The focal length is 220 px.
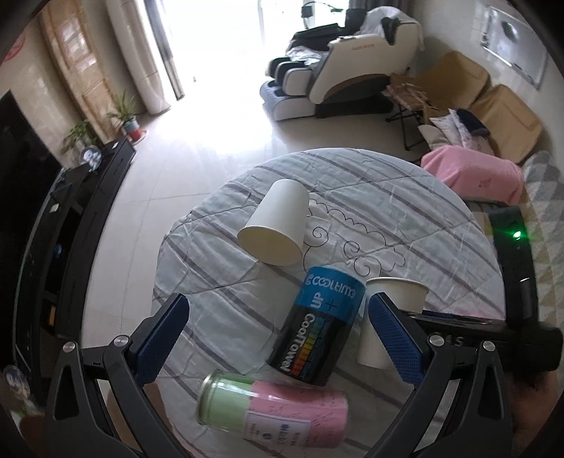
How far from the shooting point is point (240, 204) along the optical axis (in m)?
0.308

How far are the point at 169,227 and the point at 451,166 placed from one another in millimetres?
1412

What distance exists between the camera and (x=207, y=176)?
52.41 inches

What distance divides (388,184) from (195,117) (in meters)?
1.997

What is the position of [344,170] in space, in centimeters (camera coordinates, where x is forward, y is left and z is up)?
(32.7, -10.8, 9.9)

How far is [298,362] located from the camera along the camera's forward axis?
157 millimetres

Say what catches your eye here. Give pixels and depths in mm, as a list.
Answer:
- massage chair (338,81): 1226 mm
- green lid (229,404): 138 mm
- round table (405,211): 284 mm

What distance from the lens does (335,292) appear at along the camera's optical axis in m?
0.183

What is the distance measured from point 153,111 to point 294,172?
96.36 inches

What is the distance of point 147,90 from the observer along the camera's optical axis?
63.99 inches

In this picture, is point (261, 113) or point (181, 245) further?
point (261, 113)

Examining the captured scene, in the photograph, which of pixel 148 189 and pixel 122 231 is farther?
pixel 148 189

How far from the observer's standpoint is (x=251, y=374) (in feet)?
0.655

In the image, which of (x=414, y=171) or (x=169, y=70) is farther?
(x=169, y=70)

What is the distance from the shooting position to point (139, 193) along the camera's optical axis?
1314 mm

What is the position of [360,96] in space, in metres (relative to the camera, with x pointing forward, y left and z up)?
(1.392, -0.667, 1.084)

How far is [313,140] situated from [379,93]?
2.678 feet

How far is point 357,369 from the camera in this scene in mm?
195
